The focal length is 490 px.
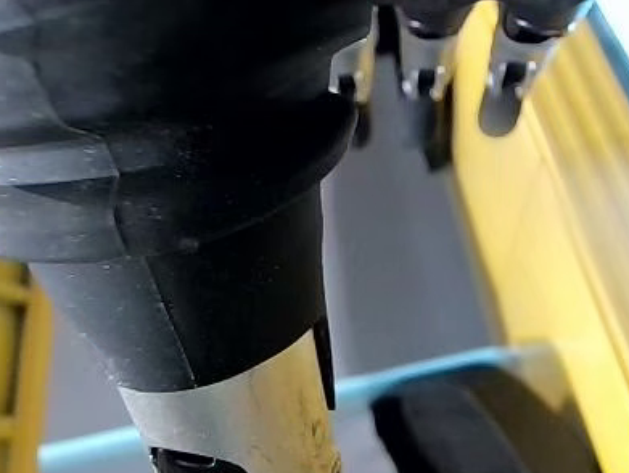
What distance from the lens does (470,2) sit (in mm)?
103

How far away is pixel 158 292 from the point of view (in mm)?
78

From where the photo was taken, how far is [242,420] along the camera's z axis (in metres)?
0.093

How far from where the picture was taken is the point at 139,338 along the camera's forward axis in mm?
84

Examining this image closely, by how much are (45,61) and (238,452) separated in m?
0.073

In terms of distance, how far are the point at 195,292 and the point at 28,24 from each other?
0.139 feet

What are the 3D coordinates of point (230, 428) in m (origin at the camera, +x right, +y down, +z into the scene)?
(-0.015, 0.035, 0.094)

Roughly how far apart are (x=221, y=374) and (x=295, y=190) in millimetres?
38

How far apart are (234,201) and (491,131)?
0.131m

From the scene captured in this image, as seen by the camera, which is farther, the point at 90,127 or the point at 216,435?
the point at 216,435

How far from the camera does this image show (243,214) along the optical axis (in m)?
0.070

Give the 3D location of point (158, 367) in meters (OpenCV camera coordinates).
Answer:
(-0.026, 0.022, 0.088)

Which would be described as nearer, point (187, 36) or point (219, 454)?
point (187, 36)

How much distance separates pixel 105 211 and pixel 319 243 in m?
0.037

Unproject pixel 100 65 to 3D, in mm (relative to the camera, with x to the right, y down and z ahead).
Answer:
(-24, -19, 55)

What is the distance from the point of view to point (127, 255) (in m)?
0.073

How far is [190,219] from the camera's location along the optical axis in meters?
0.069

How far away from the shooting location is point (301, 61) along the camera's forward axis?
63 mm

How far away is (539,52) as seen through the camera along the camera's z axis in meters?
0.141

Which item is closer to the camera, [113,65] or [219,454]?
[113,65]
